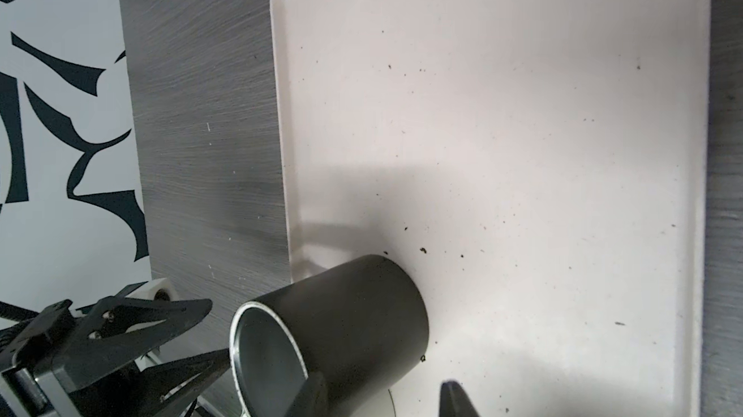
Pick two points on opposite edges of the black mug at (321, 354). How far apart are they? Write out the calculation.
Real span ≈ 12.0 cm
Edges: (236, 388), (426, 313)
Span in pixels = √((426 - 236)² + (388 - 313)²) = 204 px
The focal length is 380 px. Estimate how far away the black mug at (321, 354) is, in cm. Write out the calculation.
Depth = focal length · real span / span in pixels = 380 · 12.0 / 204 = 22.4 cm
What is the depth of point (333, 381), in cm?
19.1
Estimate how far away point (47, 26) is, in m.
0.561
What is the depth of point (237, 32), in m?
0.368
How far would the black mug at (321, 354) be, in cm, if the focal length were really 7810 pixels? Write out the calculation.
Depth = focal length · real span / span in pixels = 7810 · 12.0 / 204 = 459.4 cm
